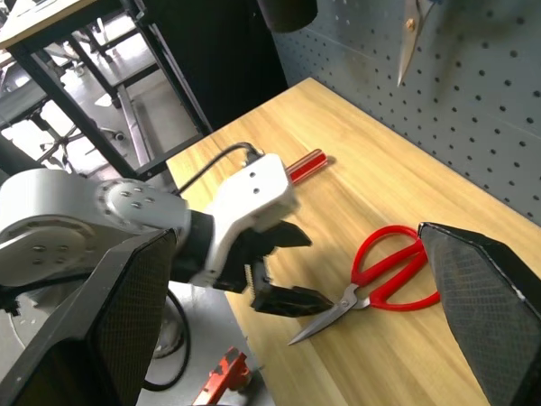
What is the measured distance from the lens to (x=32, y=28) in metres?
1.10

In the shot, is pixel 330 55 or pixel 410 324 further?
pixel 330 55

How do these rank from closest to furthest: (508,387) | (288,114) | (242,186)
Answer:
1. (508,387)
2. (242,186)
3. (288,114)

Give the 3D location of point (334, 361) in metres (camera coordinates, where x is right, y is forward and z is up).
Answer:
(0.058, 0.313, -0.141)

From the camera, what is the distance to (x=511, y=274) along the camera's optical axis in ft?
0.23

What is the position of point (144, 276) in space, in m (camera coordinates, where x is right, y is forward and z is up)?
(-0.029, 0.080, -0.017)

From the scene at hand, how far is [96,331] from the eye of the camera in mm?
60

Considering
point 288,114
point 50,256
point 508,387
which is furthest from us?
point 288,114

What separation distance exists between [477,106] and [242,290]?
26.5 cm

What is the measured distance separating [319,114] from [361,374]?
388 millimetres

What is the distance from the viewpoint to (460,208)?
1.215 ft

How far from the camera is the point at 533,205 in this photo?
0.32m

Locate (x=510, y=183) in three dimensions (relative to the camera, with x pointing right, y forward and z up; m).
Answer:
(0.228, 0.335, 0.018)

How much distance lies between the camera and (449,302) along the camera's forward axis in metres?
0.09

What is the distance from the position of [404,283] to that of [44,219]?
0.985 ft

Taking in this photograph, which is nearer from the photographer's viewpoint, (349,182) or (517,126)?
(517,126)

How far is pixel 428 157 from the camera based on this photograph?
0.43 meters

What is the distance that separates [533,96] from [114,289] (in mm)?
314

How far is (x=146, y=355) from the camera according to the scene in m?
0.08

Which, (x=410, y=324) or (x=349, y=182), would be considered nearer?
(x=410, y=324)

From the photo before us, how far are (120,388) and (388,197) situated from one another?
0.39 metres

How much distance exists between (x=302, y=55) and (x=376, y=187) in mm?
322

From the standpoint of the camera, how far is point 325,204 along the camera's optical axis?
43.6 centimetres
